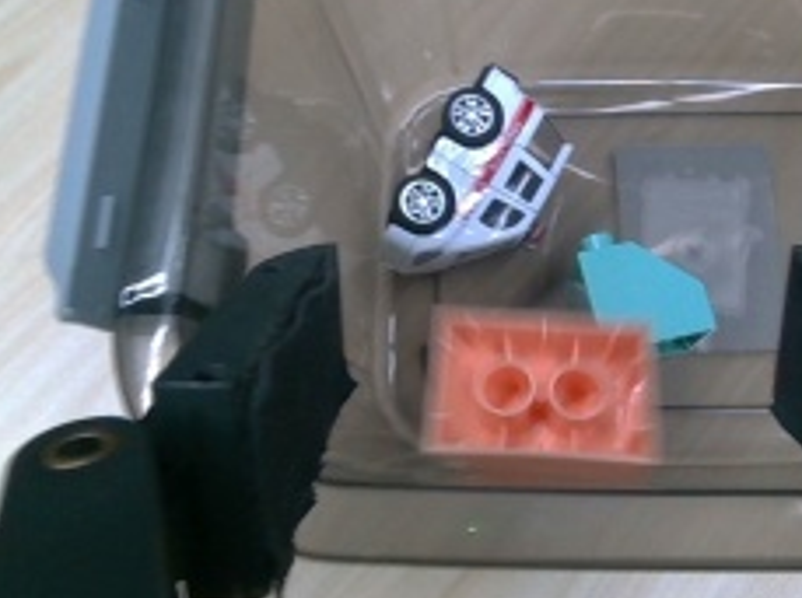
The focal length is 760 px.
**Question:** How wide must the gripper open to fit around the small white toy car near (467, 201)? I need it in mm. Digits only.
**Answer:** 36

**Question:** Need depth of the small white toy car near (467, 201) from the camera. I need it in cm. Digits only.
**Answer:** 20.8

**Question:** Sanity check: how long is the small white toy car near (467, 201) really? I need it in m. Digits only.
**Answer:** 0.057

